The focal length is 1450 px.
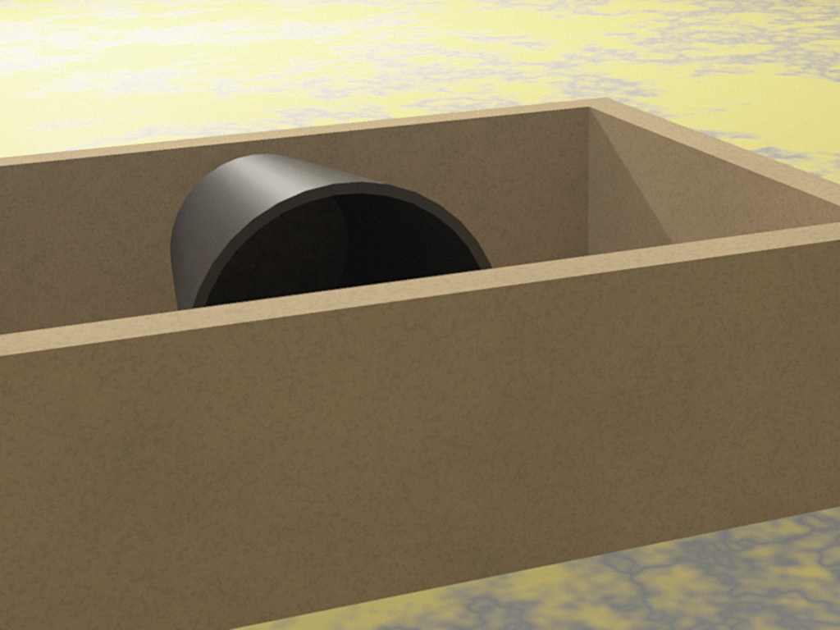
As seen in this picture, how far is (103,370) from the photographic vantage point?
311 mm

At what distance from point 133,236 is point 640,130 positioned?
0.18 meters

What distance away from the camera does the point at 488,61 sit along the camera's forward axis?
1101 mm

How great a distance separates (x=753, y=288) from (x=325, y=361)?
11.0 cm

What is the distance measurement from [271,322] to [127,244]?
18.9 centimetres

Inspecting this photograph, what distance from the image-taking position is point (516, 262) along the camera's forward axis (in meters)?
0.55

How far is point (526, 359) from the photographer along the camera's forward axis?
13.53 inches

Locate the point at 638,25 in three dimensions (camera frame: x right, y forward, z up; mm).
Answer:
(190, 1261, 252)

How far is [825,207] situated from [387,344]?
142 millimetres

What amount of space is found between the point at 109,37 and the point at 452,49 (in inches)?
13.12

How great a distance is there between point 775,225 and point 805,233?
5.7cm

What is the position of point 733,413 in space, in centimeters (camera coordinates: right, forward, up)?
(8.0, 36.8, -2.5)

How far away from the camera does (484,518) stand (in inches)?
13.91

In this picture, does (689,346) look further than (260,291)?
No

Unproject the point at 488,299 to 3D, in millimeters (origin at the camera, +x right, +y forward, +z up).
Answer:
(16, 336, 4)

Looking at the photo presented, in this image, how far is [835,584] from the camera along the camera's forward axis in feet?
1.15

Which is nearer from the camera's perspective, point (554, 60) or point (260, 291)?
point (260, 291)

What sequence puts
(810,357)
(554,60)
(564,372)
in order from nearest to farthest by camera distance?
(564,372)
(810,357)
(554,60)

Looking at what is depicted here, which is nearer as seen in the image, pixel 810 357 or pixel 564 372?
pixel 564 372

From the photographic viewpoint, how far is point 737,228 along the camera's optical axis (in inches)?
17.56

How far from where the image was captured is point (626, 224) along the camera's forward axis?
519 millimetres

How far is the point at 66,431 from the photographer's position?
1.024 ft

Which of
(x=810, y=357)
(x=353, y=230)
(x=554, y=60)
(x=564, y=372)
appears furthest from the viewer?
(x=554, y=60)
